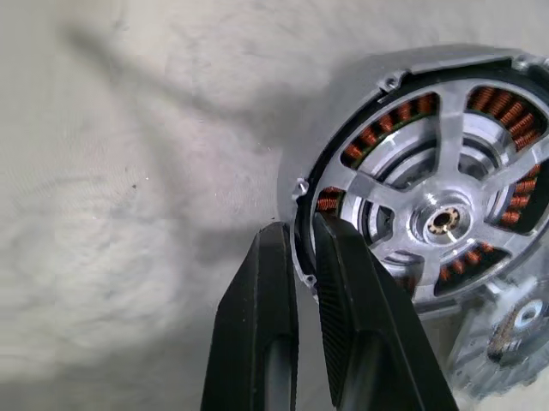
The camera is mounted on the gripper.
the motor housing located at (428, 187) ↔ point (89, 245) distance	4.4 inches.
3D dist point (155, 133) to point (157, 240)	1.5 inches.
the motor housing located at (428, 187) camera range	4.0 inches.
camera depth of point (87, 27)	4.3 inches.
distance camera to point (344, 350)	2.4 inches.
